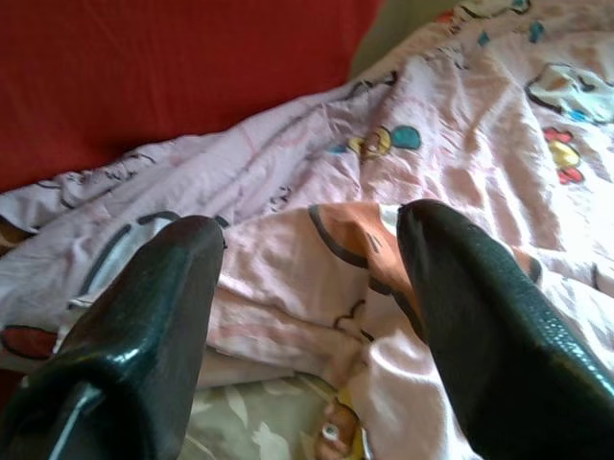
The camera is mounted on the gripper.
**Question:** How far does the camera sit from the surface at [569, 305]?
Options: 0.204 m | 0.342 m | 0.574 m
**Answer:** 0.342 m

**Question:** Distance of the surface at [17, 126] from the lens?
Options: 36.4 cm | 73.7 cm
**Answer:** 36.4 cm

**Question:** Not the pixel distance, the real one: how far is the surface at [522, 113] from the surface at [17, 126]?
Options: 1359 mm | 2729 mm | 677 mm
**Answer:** 677 mm

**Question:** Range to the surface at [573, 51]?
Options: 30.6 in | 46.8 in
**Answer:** 30.6 in

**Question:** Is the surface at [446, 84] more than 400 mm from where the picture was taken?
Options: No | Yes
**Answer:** Yes

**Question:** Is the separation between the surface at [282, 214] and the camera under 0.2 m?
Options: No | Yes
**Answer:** No

